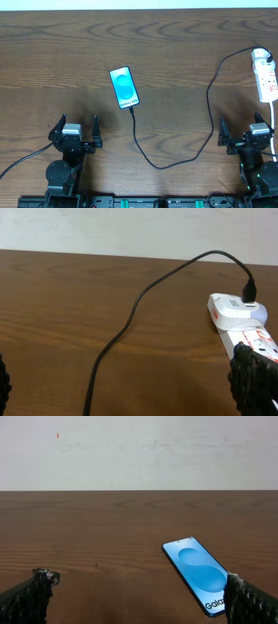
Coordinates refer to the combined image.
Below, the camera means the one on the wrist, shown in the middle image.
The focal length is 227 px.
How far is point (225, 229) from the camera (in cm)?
56.0
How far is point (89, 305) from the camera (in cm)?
42.4
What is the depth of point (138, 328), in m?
0.37
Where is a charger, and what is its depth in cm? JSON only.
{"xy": [129, 316], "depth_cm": 39.1}
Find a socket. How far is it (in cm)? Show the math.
Pixel: (248, 324)
Edges: (224, 345), (264, 326)
Span in pixels = sqrt((264 - 224)^2 + (345 - 326)^2) = 44 px
Real span ≈ 6.6 cm
Depth = focal length * real span / span in pixels = 227 * 6.6 / 44 = 34.0 cm
